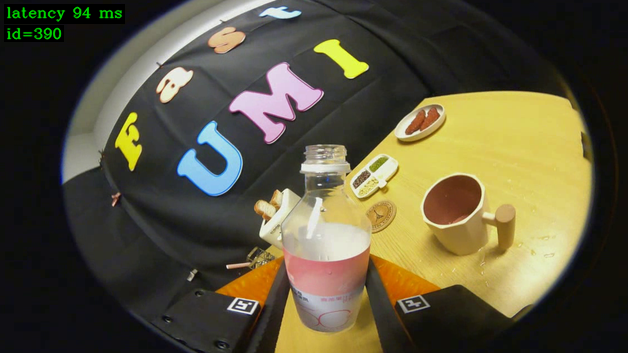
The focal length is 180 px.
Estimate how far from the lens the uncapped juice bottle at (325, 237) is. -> roughly 9.8 cm
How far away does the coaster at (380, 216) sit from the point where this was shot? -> roughly 38.6 cm
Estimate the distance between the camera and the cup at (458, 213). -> roughly 18.9 cm
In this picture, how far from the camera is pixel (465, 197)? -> roughly 17.0 cm
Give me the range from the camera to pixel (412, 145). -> roughly 54.7 cm
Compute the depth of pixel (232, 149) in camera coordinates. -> roughly 69.7 cm
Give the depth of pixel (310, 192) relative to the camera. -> roughly 11.4 cm
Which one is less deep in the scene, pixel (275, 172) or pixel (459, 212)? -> pixel (459, 212)
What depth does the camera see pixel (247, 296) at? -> roughly 8.0 cm
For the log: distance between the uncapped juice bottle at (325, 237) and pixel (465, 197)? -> roughly 19.9 cm
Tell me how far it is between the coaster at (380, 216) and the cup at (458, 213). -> roughly 20.7 cm
